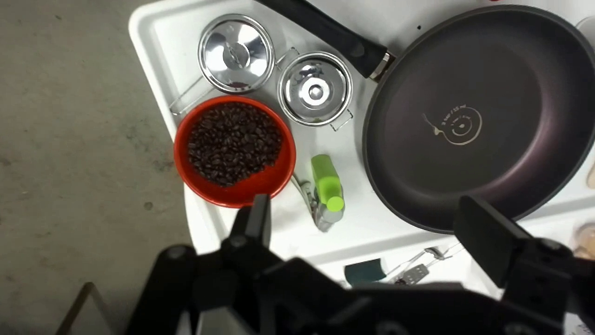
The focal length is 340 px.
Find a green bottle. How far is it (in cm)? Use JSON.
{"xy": [325, 177], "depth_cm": 44.4}
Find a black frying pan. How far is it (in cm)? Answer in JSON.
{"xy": [465, 116], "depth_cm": 50.0}
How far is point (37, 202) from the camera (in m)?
1.372
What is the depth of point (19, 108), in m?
1.235
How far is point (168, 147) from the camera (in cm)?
130.7
